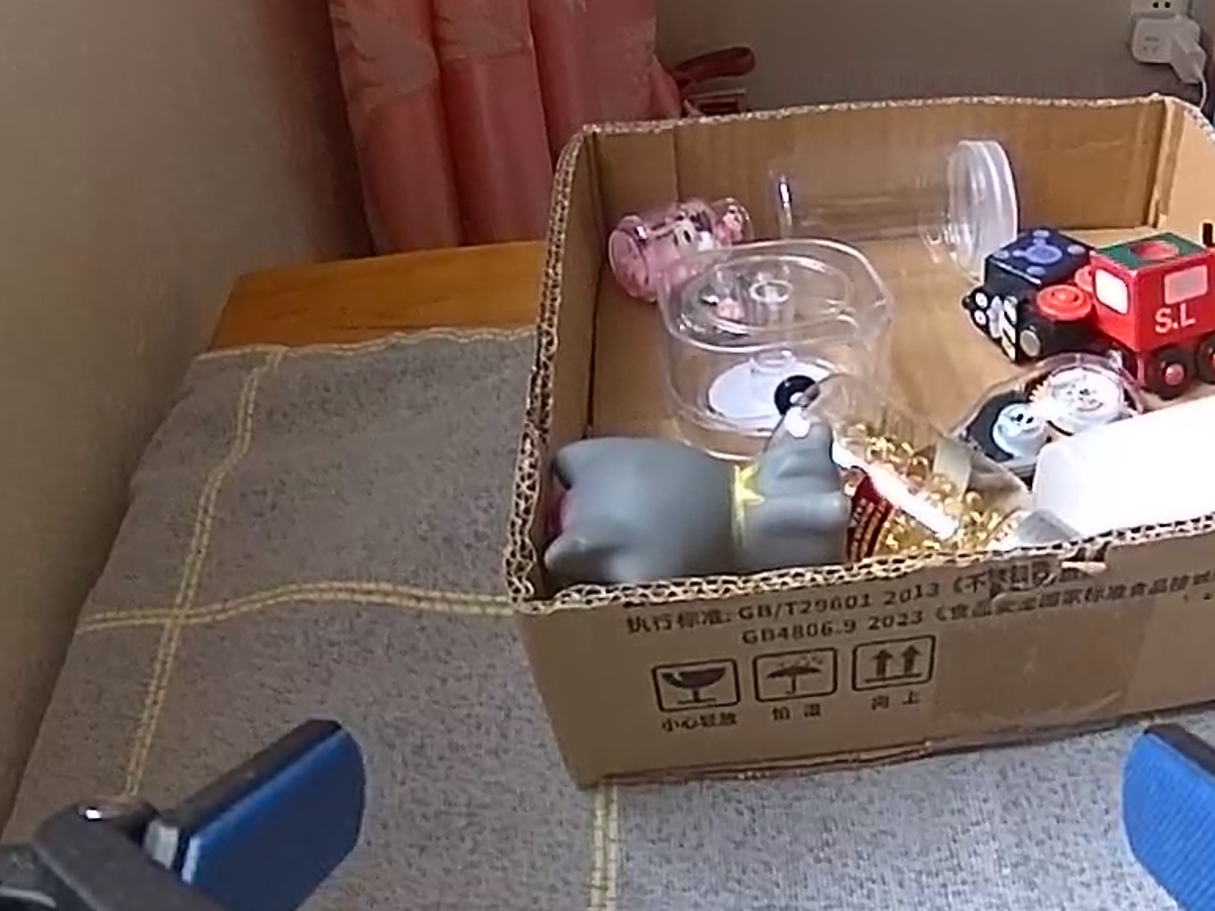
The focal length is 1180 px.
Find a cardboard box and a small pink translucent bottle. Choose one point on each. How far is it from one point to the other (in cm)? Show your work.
Cardboard box: pixel (963, 660), depth ≈ 28.4 cm
Small pink translucent bottle: pixel (680, 243), depth ≈ 43.6 cm
Offset across the image ≈ 15.2 cm
Depth offset = 43.6 - 28.4 = 15.2 cm
Distance = √(offset across the image² + depth offset²) = √(15.2² + 15.2²) = 21.5 cm
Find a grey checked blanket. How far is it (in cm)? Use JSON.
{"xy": [381, 502], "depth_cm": 38.4}
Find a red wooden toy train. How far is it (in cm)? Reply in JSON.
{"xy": [1168, 313], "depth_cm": 37.1}
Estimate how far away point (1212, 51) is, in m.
1.384
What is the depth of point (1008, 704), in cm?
30.0
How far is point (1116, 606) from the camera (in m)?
0.276
